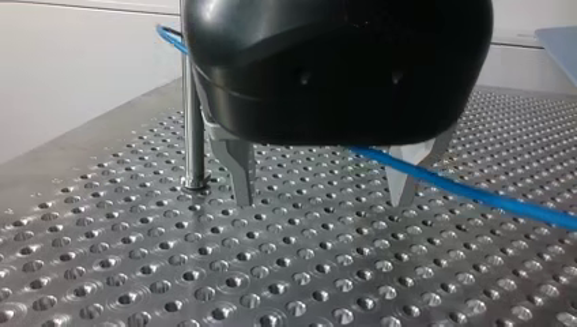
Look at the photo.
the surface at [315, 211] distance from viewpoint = 10.0 inches
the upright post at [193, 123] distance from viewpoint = 9.9 inches
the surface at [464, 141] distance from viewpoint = 15.9 inches
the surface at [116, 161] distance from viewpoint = 11.7 inches
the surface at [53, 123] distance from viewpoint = 53.1 inches
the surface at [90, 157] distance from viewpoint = 11.9 inches
